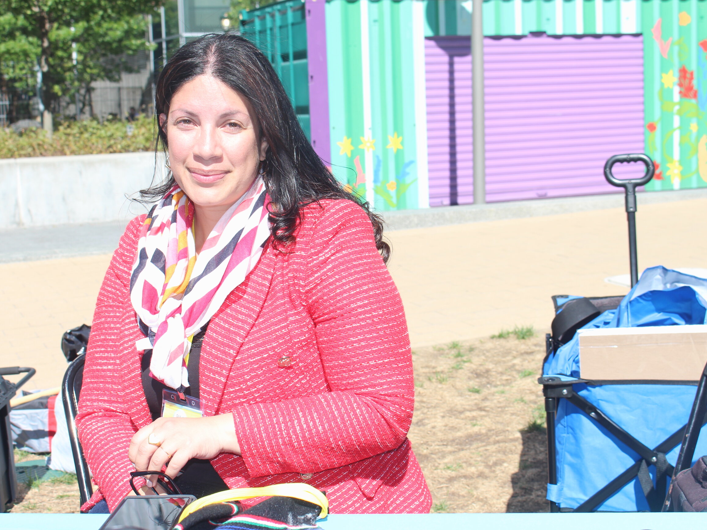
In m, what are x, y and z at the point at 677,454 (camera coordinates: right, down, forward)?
(0.97, 0.57, 2.39)

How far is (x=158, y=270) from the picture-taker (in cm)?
203

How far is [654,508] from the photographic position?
2.37m

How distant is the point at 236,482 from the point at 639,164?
11073 mm

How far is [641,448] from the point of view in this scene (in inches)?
93.7

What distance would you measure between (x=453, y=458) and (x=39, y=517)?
251 cm

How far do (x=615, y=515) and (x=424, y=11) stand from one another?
33.0ft

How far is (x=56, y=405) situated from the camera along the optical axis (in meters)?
3.46

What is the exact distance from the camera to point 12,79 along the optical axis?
51.9 feet

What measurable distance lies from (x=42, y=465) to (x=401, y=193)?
25.3ft

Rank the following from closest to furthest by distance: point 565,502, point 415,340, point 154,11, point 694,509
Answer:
point 694,509 → point 565,502 → point 415,340 → point 154,11

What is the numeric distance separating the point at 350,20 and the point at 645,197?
491 cm

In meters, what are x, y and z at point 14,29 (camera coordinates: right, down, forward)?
(-6.68, -4.64, 15.63)

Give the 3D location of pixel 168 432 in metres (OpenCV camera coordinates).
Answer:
(-0.39, 0.35, 1.68)

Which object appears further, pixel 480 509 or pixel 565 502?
pixel 480 509

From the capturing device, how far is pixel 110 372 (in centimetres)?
202

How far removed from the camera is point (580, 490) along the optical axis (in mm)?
2461

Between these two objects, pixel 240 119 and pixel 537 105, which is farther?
pixel 537 105

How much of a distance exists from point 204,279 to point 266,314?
19cm

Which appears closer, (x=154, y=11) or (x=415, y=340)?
(x=415, y=340)

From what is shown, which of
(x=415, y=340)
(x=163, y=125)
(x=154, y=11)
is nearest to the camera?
(x=163, y=125)

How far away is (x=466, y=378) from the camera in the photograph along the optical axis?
4.58 m

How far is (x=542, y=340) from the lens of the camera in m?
5.18
